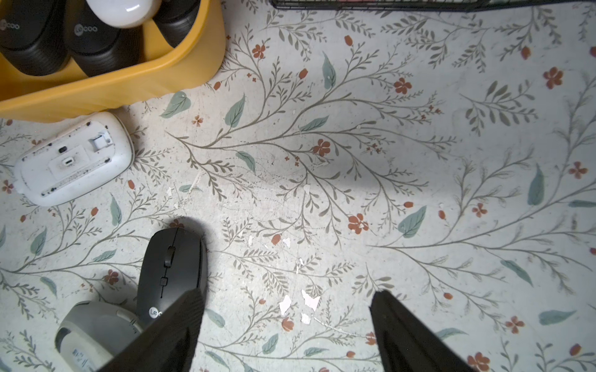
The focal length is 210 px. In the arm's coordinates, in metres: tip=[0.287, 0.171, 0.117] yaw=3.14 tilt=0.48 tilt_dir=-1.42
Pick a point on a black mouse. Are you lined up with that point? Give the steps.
Black mouse: at (174, 261)
Where the gripper would land: (299, 238)
Offset right in the image ≈ -0.113 m
Offset up in the image ≈ -0.017 m
Image right, in the arm's axes = (cos(yaw), sin(yaw)) = (cos(3.14), sin(3.14)) = (-1.000, 0.002)
Image up, in the arm's axes = (-sin(yaw), cos(yaw)) = (-0.002, -1.000)
Move = offset right × image right + offset up × image up = -0.113 × (-1.000, 0.002) + (-0.017) × (-0.002, -1.000) = (0.113, 0.017) m
Goal = tip + move = (0.287, 0.171) + (0.113, 0.017) = (0.400, 0.188) m
Distance to move = √(0.113² + 0.017²) = 0.114 m
Lined up (within 0.02 m)? 0.114 ≥ 0.02, so no
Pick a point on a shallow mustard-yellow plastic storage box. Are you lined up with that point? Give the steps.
Shallow mustard-yellow plastic storage box: at (65, 95)
Where the gripper would land: (299, 238)
Offset right in the image ≈ -0.166 m
Offset up in the image ≈ 0.109 m
Image right, in the arm's axes = (cos(yaw), sin(yaw)) = (cos(3.14), sin(3.14)) = (-1.000, 0.002)
Image up, in the arm's axes = (-sin(yaw), cos(yaw)) = (-0.002, -1.000)
Move = offset right × image right + offset up × image up = -0.166 × (-1.000, 0.002) + 0.109 × (-0.002, -1.000) = (0.166, -0.109) m
Goal = tip + move = (0.287, 0.171) + (0.166, -0.109) = (0.453, 0.062) m
Distance to move = √(0.166² + (-0.109)²) = 0.199 m
Lined up (within 0.02 m)? 0.199 ≥ 0.02, so no
